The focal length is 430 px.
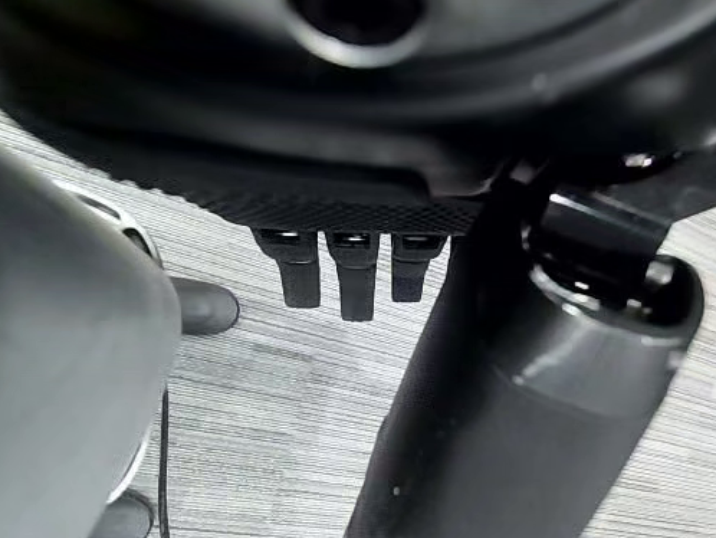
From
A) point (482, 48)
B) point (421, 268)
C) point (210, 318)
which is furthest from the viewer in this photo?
point (210, 318)

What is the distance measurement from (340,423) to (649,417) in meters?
0.585

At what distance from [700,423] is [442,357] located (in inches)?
41.07

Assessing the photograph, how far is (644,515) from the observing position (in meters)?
0.742

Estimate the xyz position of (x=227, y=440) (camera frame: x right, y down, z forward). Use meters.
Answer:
(-0.168, 0.224, 0.569)

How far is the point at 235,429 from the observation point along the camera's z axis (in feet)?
1.877

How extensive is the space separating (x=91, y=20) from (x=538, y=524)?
0.291ft

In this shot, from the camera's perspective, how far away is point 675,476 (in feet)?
2.515

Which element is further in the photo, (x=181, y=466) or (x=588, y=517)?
(x=181, y=466)

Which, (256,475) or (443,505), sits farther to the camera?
(256,475)

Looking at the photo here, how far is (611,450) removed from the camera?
0.056 meters

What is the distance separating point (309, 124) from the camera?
5.9 centimetres

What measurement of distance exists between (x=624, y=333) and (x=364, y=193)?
0.143 feet

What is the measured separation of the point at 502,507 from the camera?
6.2 centimetres

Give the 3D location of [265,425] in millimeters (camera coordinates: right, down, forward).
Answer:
(-123, 209, 580)

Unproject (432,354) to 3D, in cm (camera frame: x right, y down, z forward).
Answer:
(1.2, 1.4, 6.8)

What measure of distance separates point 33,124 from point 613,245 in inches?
3.17

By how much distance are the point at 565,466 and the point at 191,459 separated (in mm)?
594

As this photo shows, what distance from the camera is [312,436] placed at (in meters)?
0.593

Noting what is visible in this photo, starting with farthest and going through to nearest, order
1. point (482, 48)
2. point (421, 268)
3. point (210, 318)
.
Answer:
point (210, 318) > point (421, 268) > point (482, 48)

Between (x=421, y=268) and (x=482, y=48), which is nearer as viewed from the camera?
(x=482, y=48)

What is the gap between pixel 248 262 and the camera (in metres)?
0.594

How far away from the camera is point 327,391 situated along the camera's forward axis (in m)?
0.603
